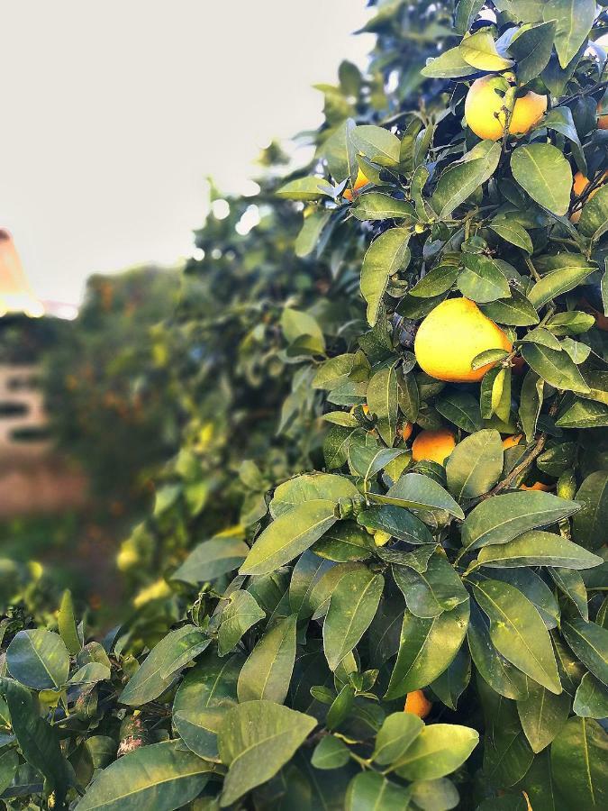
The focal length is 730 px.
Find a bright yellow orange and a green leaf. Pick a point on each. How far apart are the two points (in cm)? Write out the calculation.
Bright yellow orange: pixel (457, 341), depth ≈ 60.2 cm
Green leaf: pixel (512, 516), depth ≈ 51.4 cm
Offset across the image ≈ 13.4 cm
Depth offset = 60.2 − 51.4 = 8.8 cm
Straight-line distance = √(offset across the image² + depth offset²) = √(13.4² + 8.8²) = 16.0 cm
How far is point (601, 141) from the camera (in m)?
0.65
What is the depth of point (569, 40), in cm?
60.0
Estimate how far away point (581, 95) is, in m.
0.65
